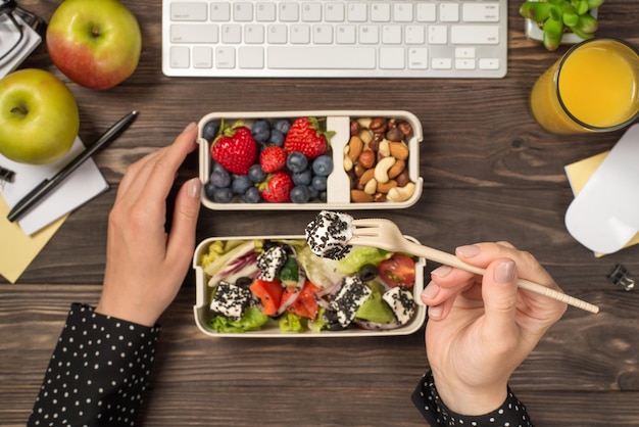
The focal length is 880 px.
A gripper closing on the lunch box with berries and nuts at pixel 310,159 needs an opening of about 7.7 centimetres.
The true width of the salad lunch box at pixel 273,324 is 8.1 centimetres.
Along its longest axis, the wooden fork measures 17.3 centimetres.
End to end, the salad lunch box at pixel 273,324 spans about 18.5 centimetres.
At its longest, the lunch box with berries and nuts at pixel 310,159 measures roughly 17.6 centimetres.
